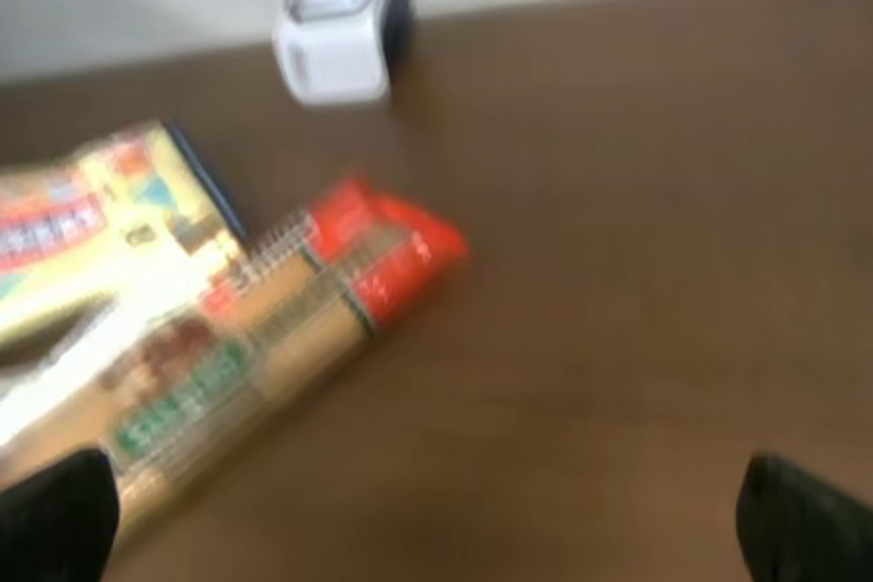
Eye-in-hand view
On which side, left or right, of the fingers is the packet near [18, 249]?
Left.
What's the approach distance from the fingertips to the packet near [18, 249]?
296 millimetres.
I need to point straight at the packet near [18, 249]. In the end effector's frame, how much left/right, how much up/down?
Left 260 millimetres, then down 99 millimetres.
